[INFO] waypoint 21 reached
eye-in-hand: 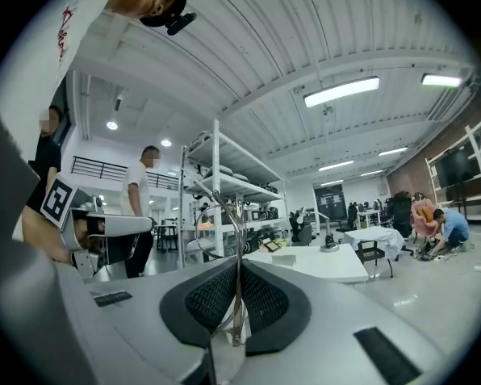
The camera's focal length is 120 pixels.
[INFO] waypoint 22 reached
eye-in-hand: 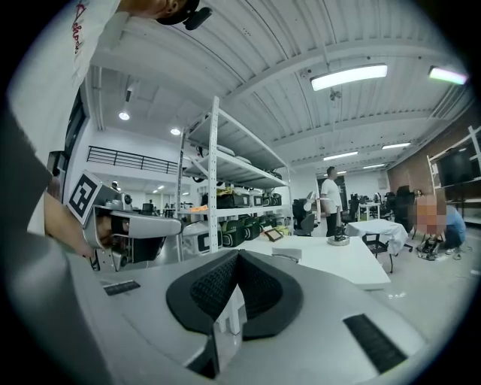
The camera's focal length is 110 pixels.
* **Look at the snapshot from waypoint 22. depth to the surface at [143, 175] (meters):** 4.76
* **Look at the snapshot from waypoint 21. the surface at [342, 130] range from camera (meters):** 2.30
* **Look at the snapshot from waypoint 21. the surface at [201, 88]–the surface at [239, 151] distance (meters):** 1.19
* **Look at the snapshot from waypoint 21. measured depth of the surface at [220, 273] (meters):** 0.08
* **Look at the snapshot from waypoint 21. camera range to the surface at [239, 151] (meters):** 1.42
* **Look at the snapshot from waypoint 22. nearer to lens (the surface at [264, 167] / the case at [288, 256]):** case at [288, 256]
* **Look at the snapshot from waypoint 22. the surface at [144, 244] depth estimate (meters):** 0.14
